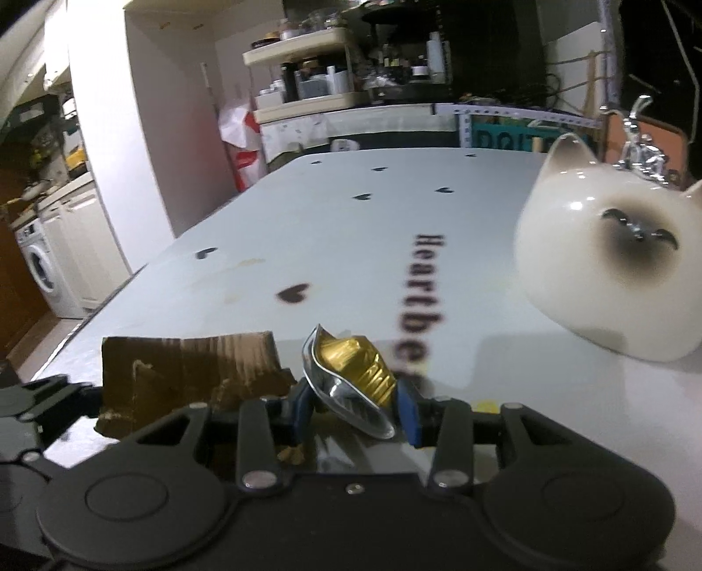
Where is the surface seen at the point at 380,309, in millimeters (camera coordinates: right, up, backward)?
(15, -3, -227)

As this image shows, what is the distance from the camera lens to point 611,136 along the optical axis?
153 mm

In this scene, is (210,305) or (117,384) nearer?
(117,384)

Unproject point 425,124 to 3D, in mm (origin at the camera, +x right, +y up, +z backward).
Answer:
(173, 468, -745)

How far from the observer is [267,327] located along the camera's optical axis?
22.7 centimetres

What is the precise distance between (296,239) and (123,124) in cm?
107.3

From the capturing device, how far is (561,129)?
0.608 metres

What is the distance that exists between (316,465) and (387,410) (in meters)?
0.044

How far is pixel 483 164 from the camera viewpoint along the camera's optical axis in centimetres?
53.4

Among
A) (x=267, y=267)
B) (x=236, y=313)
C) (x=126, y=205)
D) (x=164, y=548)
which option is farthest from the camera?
(x=126, y=205)

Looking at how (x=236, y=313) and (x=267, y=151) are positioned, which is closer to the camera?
(x=236, y=313)

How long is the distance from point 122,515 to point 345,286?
0.228 m

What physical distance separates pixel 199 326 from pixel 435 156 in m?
0.564

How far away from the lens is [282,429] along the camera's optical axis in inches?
3.73

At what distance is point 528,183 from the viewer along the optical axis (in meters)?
0.430

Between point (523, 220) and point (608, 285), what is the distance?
85 mm

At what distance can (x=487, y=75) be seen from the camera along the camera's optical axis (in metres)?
0.877

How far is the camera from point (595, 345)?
6.67 inches

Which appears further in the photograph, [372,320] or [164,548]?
[372,320]

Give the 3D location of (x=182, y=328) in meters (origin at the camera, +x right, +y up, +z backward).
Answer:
(-0.142, -0.018, -0.237)

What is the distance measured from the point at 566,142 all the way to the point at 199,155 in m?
1.339

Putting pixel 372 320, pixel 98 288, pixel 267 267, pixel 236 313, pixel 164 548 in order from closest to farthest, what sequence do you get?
pixel 164 548
pixel 372 320
pixel 236 313
pixel 267 267
pixel 98 288

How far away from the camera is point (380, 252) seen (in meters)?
0.295
